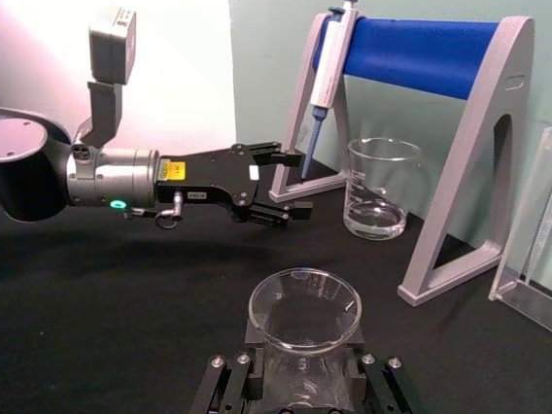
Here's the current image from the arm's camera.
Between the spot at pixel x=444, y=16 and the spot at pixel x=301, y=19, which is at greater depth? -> The spot at pixel x=301, y=19
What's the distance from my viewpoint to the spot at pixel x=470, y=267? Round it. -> Around 0.43 m
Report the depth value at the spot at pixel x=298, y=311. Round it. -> Around 0.16 m
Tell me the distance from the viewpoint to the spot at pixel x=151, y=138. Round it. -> Around 1.04 m
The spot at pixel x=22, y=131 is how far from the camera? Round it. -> Around 0.33 m
